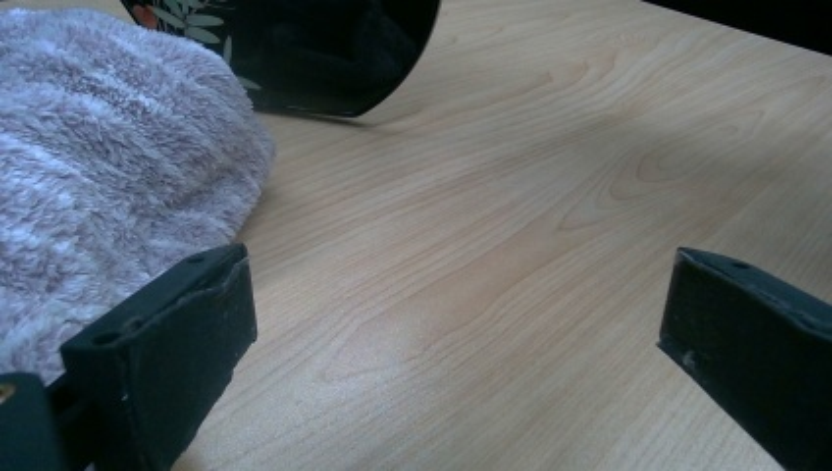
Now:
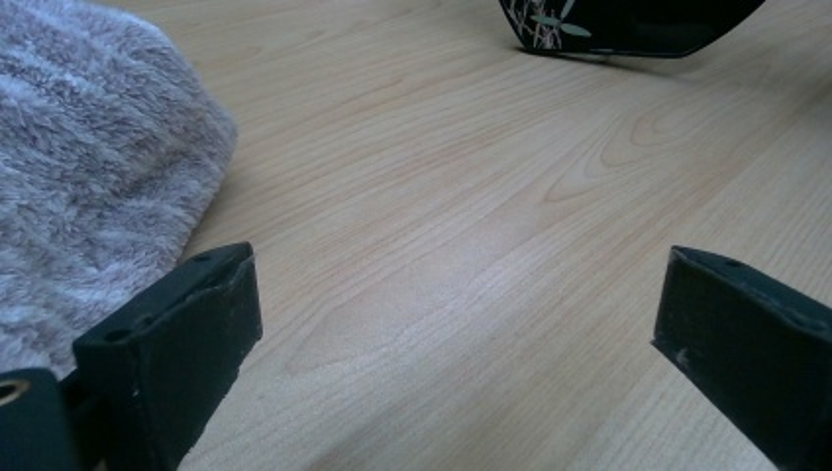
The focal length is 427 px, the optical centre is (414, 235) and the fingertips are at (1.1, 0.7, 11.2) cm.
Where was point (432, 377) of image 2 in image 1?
[459, 389]
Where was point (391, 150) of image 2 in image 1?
[414, 175]
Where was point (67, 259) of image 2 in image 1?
[125, 264]
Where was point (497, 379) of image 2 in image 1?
[520, 393]
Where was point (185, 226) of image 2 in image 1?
[226, 238]
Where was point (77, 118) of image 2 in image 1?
[146, 135]
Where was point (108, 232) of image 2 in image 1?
[159, 240]
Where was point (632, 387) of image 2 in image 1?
[645, 406]
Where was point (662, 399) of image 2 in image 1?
[673, 418]
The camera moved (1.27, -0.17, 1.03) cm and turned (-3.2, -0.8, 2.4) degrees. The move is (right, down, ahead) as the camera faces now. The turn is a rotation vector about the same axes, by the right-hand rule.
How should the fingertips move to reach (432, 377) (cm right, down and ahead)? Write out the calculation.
Match in image 1: (459, 389)
Lens distortion: small
With the camera's turn undone = (459, 389) rotated by (3.2, 0.8, -2.4) degrees = (470, 361)
Disparity in x = 470 - 432 = 38 px
Pixels from centre = 470 - 414 = 56 px
Depth = (focal length * move right - pixels from centre * move ahead) / disparity = (427 * 1.27 - 56 * 1.03) / 38 = (542.29 - 57.68) / 38 = 484.61 / 38 = 12.8 cm
Right of the camera = (x - centre x) * depth / focal length = (432 - 414) * 12.8 / 427 = 0.5 cm
Down from the camera = (y - centre y) * depth / focal length = (377 - 235) * 12.8 / 427 = 4.3 cm
From the fingertips = (right, down, depth) - fingertips = (0.5, 4.3, 12.8) - (1.1, 0.7, 11.2) = (-0.6, 3.6, 1.6) cm
Between the fingers? no
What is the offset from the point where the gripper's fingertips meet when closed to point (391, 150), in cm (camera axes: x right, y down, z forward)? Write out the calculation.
Match in image 1: (414, 175)
Lens distortion: small
With the camera's turn undone = (414, 175) rotated by (3.2, 0.8, -2.4) degrees = (417, 150)
Disparity in x = 417 - 391 = 26 px
Pixels from centre = 417 - 414 = 3 px
Depth = (focal length * move right - pixels from centre * move ahead) / disparity = (427 * 1.27 - 3 * 1.03) / 26 = (542.29 - 3.09) / 26 = 539.2 / 26 = 20.7 cm
Right of the camera = (x - centre x) * depth / focal length = (391 - 414) * 20.7 / 427 = -1.1 cm
Down from the camera = (y - centre y) * depth / focal length = (150 - 235) * 20.7 / 427 = -4.1 cm
From the fingertips = (right, down, depth) - fingertips = (-1.1, -4.1, 20.7) - (1.1, 0.7, 11.2) = (-2.2, -4.8, 9.5) cm
Between the fingers? no
